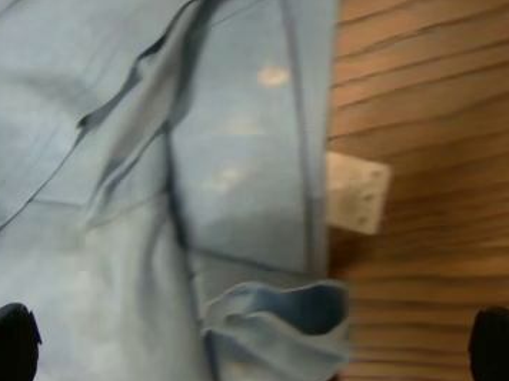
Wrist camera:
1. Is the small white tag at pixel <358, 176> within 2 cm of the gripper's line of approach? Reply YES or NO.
NO.
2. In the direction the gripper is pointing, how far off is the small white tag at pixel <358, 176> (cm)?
8.0 cm.
